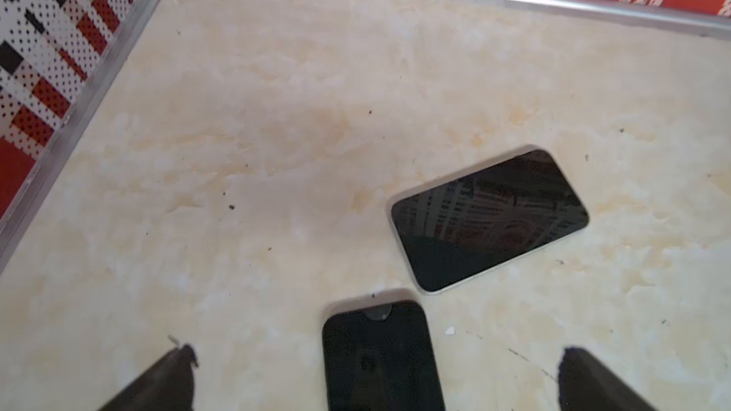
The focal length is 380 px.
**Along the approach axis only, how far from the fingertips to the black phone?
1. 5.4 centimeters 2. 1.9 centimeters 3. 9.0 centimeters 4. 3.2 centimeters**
3

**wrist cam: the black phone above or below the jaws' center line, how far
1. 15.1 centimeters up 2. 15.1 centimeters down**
2

